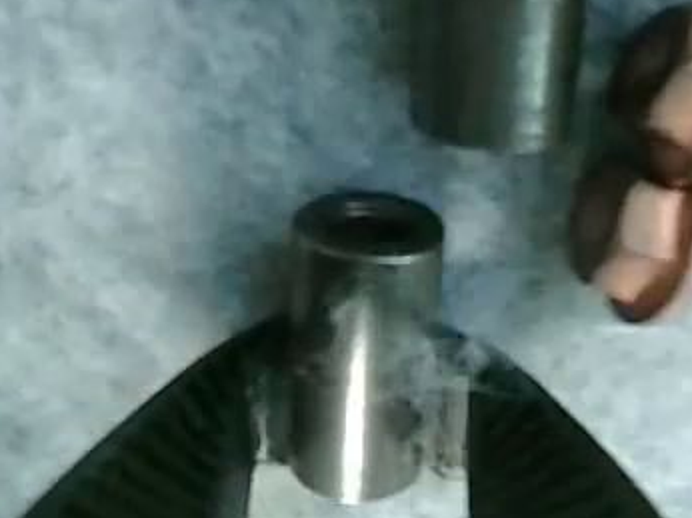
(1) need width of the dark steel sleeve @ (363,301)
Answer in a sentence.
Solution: The span of the dark steel sleeve @ (363,301) from edge to edge is 0.6 inches.
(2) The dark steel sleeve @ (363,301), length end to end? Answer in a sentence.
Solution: The estimate for the length of the dark steel sleeve @ (363,301) is 1.4 inches.
